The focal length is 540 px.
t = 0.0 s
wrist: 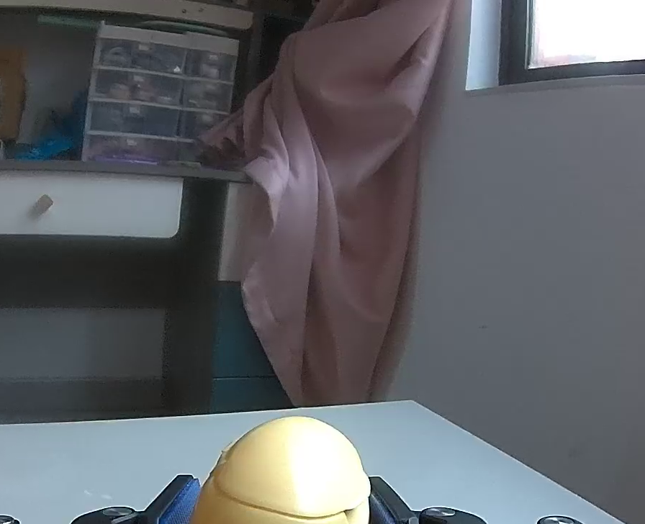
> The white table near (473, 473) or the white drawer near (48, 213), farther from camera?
white drawer
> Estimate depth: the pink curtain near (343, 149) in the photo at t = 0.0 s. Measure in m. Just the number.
1.264
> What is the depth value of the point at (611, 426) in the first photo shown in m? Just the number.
0.781
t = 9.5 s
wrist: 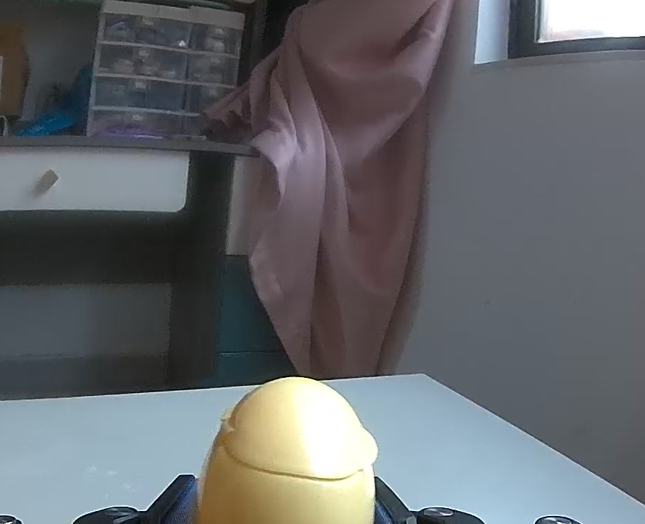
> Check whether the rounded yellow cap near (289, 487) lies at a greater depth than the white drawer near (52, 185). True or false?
False.
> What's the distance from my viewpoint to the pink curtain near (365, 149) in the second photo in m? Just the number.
1.231
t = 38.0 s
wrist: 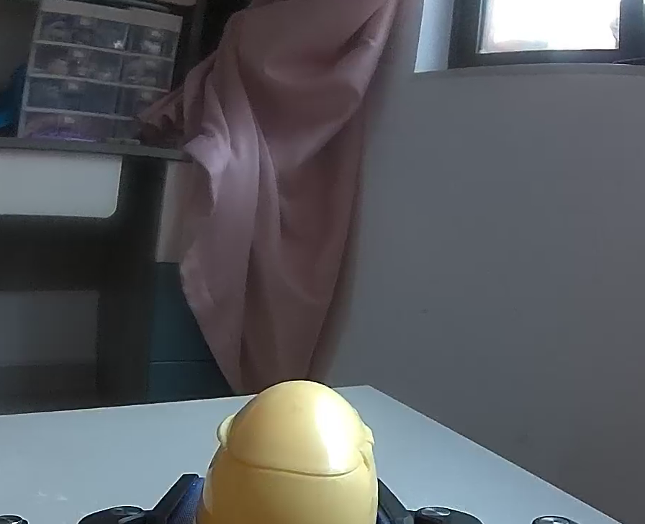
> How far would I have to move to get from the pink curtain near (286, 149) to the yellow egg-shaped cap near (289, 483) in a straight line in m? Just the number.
1.137
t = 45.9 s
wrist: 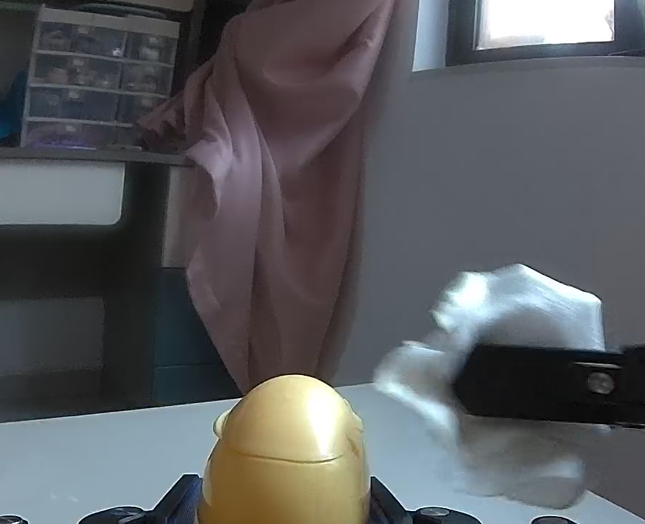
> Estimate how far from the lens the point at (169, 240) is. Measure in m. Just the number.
1.123
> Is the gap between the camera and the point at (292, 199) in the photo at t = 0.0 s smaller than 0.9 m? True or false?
False.
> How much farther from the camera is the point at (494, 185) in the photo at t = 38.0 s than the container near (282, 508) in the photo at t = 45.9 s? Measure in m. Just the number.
0.850
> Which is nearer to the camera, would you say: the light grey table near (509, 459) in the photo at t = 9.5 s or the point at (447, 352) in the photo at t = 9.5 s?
light grey table near (509, 459) in the photo at t = 9.5 s
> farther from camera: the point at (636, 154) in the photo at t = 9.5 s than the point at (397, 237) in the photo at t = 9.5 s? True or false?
False.
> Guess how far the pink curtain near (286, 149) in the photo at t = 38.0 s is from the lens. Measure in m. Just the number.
1.195
